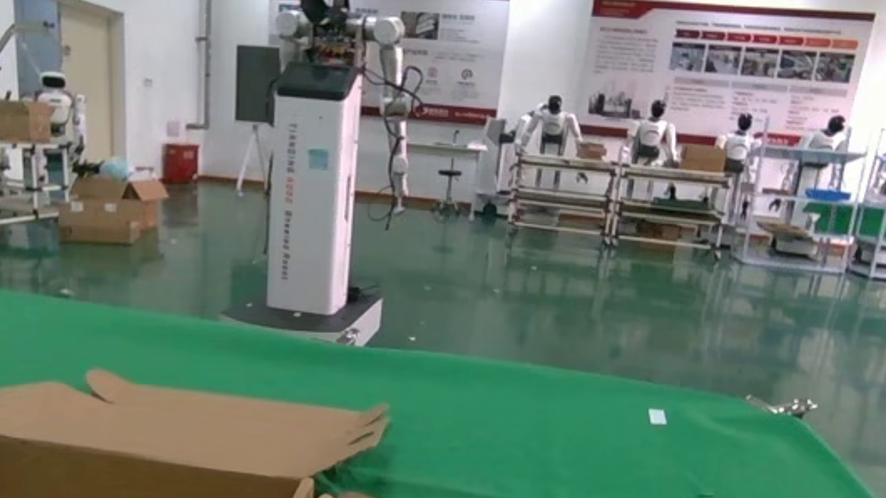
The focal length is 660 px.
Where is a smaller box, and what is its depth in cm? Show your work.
Pixel: (14, 121)
Edges: (18, 142), (20, 101)
Apparent size = sqrt((20 - 18)^2 + (142 - 101)^2) = 41 px
True size: about 29.9 cm
Depth = focal length * true size / apparent size = 660 * 29.9 / 41 = 481.3 cm
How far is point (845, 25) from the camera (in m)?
5.954
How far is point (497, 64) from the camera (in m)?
6.542
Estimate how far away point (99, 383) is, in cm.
65.1
